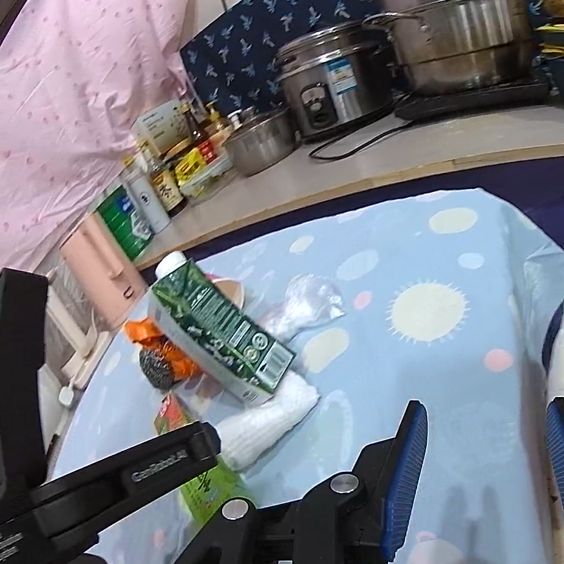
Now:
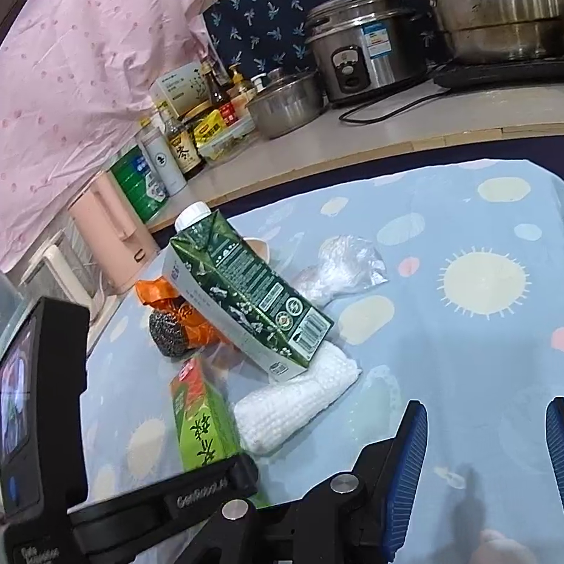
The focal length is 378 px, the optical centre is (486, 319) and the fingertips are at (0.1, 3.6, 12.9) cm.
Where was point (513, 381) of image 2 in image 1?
[450, 400]
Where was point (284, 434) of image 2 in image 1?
[255, 452]
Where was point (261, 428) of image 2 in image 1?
[235, 447]
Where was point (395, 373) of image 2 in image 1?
[348, 396]
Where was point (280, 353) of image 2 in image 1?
[249, 382]
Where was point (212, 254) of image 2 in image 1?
[187, 298]
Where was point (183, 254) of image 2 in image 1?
[163, 299]
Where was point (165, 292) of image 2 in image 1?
[151, 331]
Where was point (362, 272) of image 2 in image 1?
[322, 307]
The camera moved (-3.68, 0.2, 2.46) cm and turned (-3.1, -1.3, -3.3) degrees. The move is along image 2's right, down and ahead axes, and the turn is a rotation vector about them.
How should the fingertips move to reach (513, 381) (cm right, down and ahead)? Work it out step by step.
Same point in image 1: (450, 400)
Lens distortion: small
Without the rotation = (450, 400) rotated by (3.1, 1.3, 3.3) degrees = (455, 377)
Parallax in x = 455 - 513 = -58 px
Pixels from centre = 455 - 486 = -31 px
Depth = (focal length * move right - pixels from centre * move ahead) / parallax = (378 * (-3.68) - (-31) * 2.46) / (-58) = (-1391.04 - (-76.26)) / (-58) = -1314.78 / (-58) = 22.7 cm
Right of the camera = (x - centre x) * depth / focal length = (513 - 486) * 22.7 / 378 = 1.6 cm
Down from the camera = (y - centre y) * depth / focal length = (381 - 319) * 22.7 / 378 = 3.7 cm
From the fingertips = (right, down, depth) - fingertips = (1.6, 3.7, 22.7) - (0.1, 3.6, 12.9) = (1.5, 0.1, 9.8) cm
Is that point where the fingertips would close? no
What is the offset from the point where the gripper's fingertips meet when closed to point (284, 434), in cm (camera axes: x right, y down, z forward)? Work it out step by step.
Same point in image 1: (255, 452)
Lens distortion: too large to triangulate
Depth ≈ 19.1 cm
Right of the camera ≈ -11.9 cm
Down from the camera ≈ 6.8 cm
From the fingertips = (right, down, depth) - fingertips = (-11.9, 6.8, 19.1) - (0.1, 3.6, 12.9) = (-12.0, 3.2, 6.2) cm
Is that point where the fingertips would close? no
